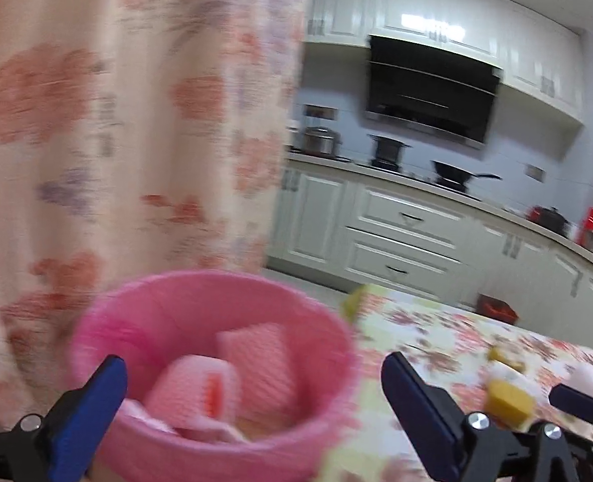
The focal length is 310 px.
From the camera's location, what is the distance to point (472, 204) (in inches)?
60.99

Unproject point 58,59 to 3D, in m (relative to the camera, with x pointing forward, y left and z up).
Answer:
(0.167, 0.188, 0.160)

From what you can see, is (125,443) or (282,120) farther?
(282,120)

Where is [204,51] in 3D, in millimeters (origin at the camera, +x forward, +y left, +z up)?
(334, 109, 248)

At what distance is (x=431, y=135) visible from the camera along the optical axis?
2017mm

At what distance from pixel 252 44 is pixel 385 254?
59.81 inches

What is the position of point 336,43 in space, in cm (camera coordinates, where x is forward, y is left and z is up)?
(177.1, -31.1, 133.1)

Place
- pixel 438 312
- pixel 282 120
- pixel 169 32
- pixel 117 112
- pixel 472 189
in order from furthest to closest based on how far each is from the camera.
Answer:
pixel 472 189, pixel 282 120, pixel 438 312, pixel 169 32, pixel 117 112

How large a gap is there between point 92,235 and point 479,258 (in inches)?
73.13

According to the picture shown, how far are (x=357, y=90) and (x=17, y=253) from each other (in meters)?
2.361

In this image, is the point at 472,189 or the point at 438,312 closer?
the point at 438,312

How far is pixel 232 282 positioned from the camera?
33.7 centimetres

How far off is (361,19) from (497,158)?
4.395 feet

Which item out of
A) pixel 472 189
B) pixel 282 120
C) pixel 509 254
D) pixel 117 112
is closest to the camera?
pixel 117 112

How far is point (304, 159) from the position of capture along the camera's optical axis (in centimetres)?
183.3

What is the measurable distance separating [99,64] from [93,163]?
95 mm

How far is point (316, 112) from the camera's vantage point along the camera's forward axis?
2264 millimetres

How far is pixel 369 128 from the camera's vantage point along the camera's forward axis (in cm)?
215.8

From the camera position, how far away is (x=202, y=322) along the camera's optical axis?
33.5 cm

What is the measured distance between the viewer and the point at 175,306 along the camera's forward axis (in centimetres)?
31.6

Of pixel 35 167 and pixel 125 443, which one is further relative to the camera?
pixel 35 167

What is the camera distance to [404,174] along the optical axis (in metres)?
1.703

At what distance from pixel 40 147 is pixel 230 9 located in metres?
0.314
